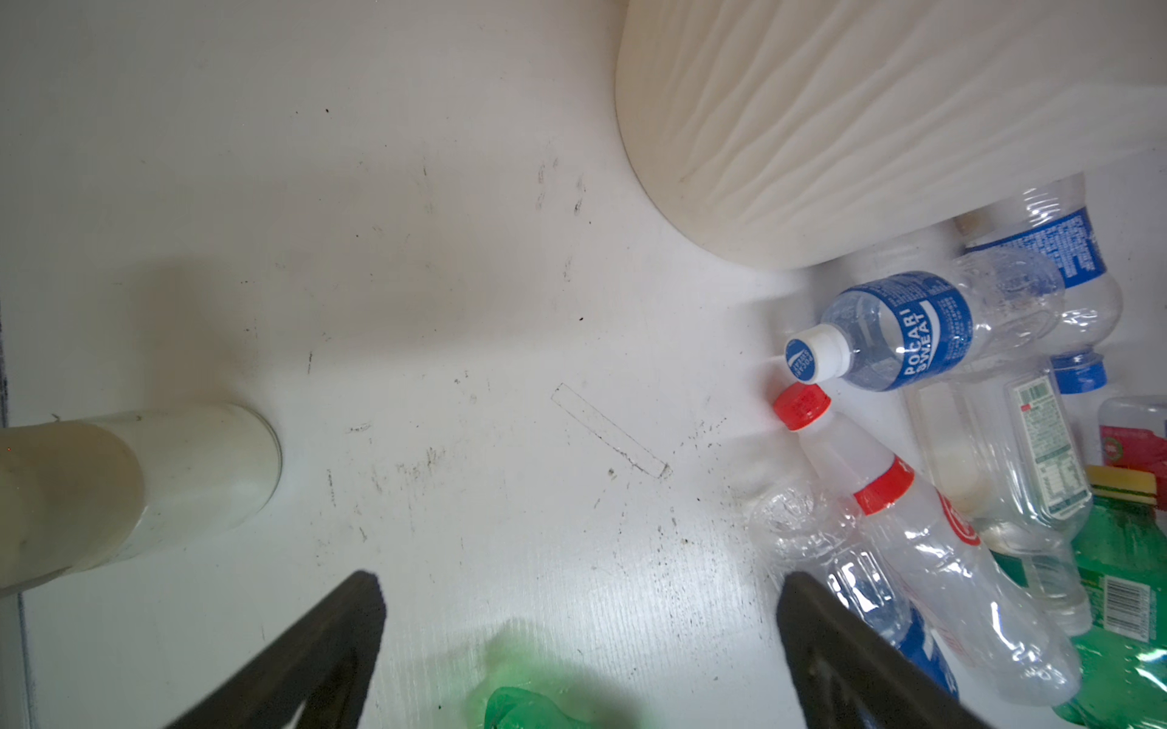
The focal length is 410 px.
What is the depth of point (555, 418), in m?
0.250
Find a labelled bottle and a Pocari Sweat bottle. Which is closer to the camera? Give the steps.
Labelled bottle: pixel (901, 327), depth ≈ 22.2 cm
Pocari Sweat bottle: pixel (1039, 221), depth ≈ 26.0 cm
Comparison: 22.2 < 26.0
Answer: labelled bottle
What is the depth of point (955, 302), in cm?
22.7
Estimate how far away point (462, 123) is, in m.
0.256
